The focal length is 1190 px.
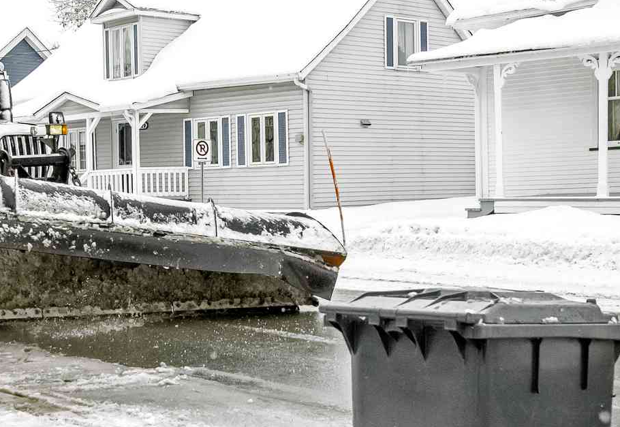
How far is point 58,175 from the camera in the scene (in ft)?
40.3

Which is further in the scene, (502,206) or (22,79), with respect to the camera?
(22,79)

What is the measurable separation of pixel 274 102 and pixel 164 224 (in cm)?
2079

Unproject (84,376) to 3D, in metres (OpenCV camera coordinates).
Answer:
(-1.54, 1.11, 8.01)

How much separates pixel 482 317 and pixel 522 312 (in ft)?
0.42

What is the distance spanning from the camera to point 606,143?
22503 mm

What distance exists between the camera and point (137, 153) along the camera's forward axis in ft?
103

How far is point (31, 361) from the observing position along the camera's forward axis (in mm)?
8578

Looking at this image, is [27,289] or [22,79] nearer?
[27,289]

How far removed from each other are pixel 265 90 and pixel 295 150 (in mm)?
1852

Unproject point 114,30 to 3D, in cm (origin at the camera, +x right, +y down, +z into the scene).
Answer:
(-572, -538, 3495)

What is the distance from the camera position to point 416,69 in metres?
32.6

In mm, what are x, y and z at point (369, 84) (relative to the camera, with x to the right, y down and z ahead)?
(1530, -3377, 32188)

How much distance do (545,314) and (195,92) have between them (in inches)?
1161

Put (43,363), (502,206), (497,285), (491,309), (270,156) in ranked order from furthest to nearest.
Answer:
(270,156) > (502,206) > (497,285) > (43,363) > (491,309)

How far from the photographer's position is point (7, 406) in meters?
6.93

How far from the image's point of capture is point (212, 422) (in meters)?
6.58

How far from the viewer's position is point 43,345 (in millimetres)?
9435

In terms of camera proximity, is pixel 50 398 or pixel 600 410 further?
pixel 50 398

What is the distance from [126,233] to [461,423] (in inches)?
282

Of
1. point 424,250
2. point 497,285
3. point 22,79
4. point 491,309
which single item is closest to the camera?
point 491,309

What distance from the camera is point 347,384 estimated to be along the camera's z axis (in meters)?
7.94

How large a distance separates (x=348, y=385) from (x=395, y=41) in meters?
25.9
